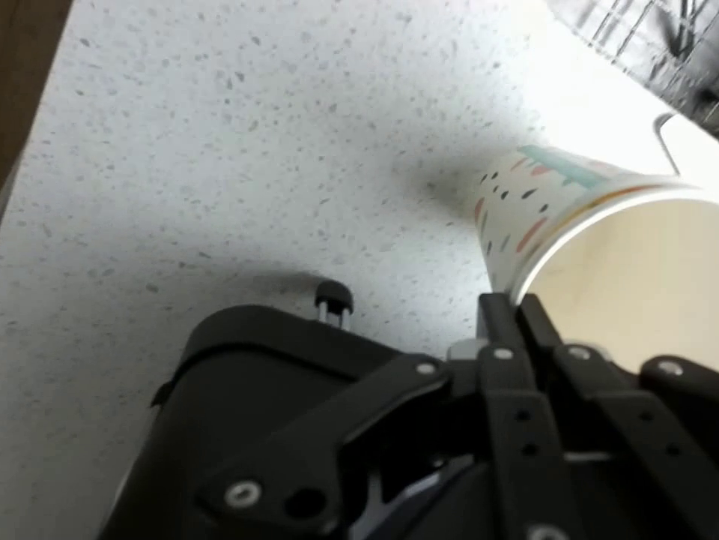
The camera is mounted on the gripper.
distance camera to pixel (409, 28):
0.242 m
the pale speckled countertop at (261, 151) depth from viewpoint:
0.265 m
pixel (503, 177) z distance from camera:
0.230 m
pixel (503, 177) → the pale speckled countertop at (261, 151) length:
0.114 m
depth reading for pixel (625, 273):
0.209 m
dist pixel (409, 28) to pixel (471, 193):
0.083 m
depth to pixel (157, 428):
0.188 m
